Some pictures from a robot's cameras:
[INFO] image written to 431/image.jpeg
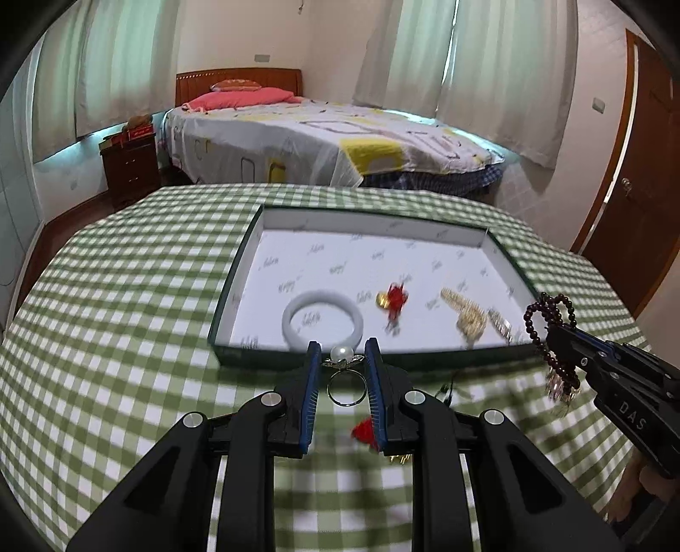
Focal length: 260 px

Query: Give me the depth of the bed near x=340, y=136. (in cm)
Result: 56.7
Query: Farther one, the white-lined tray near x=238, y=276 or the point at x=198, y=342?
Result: white-lined tray near x=238, y=276
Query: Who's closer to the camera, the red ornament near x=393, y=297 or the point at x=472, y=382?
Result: point at x=472, y=382
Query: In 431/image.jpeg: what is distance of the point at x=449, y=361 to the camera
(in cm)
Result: 19.0
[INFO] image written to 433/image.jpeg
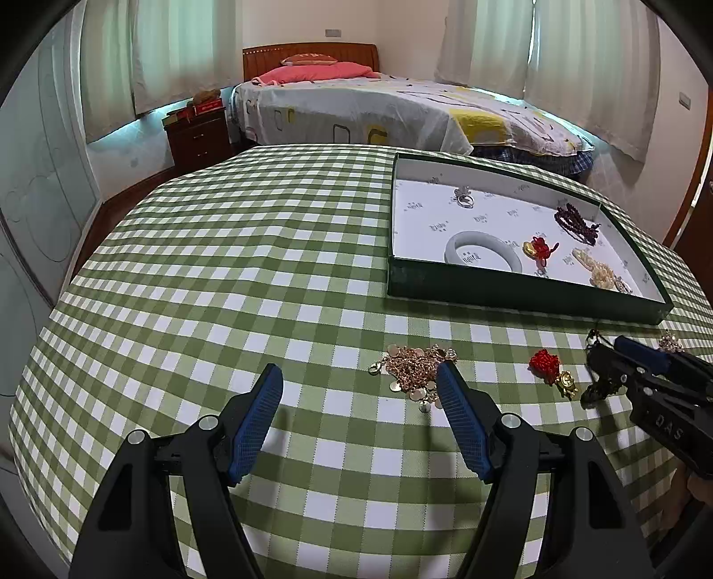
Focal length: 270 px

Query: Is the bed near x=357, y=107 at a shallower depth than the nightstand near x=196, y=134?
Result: yes
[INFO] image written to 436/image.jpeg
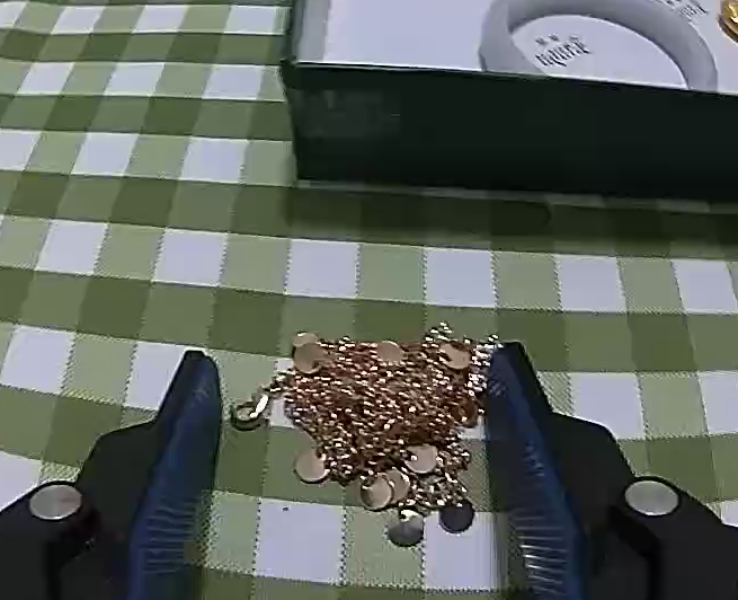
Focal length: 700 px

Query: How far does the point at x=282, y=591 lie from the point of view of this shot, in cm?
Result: 11.1
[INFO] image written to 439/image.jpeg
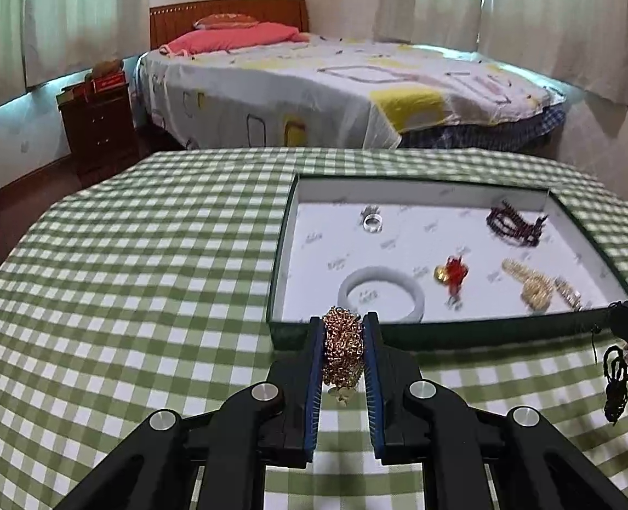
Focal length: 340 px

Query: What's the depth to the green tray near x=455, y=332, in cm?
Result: 21.1
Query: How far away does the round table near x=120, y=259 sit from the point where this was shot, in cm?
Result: 31.3
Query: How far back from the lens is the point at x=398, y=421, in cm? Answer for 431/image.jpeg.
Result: 6.9
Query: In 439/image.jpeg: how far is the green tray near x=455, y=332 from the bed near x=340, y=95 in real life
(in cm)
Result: 54.7
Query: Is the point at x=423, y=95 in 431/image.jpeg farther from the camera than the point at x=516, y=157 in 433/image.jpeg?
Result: yes
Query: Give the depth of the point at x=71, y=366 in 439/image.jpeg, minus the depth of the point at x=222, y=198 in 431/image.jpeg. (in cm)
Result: -17.6
